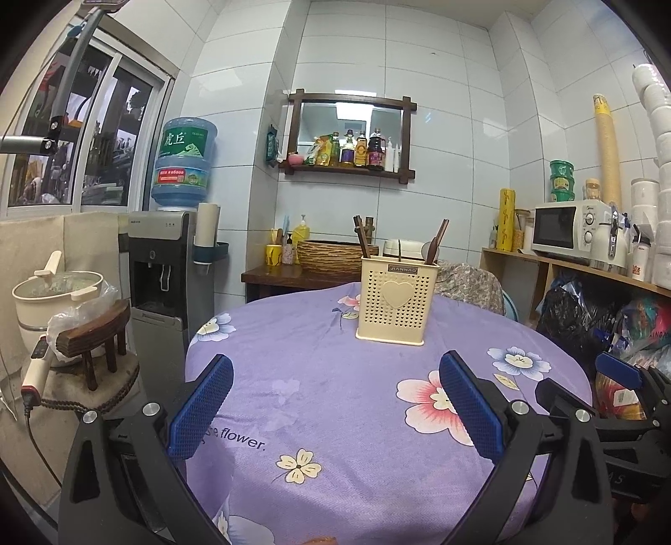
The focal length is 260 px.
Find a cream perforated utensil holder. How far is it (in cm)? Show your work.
Location: (397, 290)
Edges: (360, 297), (430, 304)
Apparent size = sqrt((430 - 360)^2 + (304 - 297)^2) = 70 px
Physical size ≈ 12.8 cm
Distance = focal length * physical size / apparent size = 260 * 12.8 / 70 = 47.5 cm
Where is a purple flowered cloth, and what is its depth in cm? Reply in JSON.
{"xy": [336, 434], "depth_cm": 22.9}
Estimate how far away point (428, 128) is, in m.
1.30
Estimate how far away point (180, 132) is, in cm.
75.7
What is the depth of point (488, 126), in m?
1.26
